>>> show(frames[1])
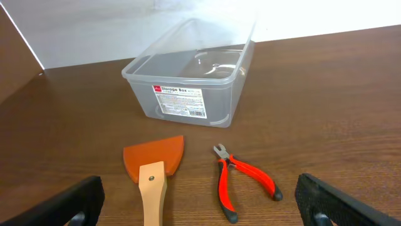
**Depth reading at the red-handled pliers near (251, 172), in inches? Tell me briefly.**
Depth: 10.2 in.

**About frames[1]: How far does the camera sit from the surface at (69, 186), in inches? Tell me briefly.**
I'd estimate 11.5 in.

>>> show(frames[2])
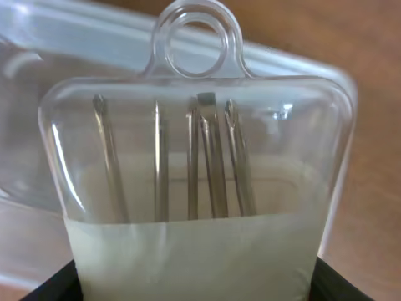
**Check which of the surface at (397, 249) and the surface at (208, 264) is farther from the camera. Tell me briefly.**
That's the surface at (397, 249).

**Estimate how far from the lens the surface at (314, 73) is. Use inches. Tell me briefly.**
Approximately 10.9 in.

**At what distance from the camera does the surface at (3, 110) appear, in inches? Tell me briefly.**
10.6 in, roughly.

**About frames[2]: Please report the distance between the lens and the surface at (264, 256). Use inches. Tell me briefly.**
2.7 in.

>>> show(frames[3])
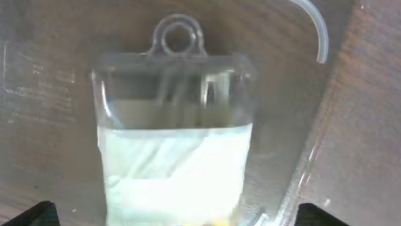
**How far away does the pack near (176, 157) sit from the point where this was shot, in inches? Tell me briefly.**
Approximately 4.7 in.

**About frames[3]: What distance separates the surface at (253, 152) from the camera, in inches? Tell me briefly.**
I'd say 6.5 in.

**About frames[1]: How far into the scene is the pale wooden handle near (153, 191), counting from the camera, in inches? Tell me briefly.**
Looks like 9.9 in.

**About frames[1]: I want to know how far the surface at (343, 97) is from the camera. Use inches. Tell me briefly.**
Approximately 14.1 in.

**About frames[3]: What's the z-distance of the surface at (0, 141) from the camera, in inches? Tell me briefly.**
It's roughly 5.9 in from the lens.

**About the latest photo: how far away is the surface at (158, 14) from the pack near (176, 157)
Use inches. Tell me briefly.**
I get 2.8 in.

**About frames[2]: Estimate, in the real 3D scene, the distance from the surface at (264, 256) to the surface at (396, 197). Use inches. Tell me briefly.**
Somewhere around 11.1 in.

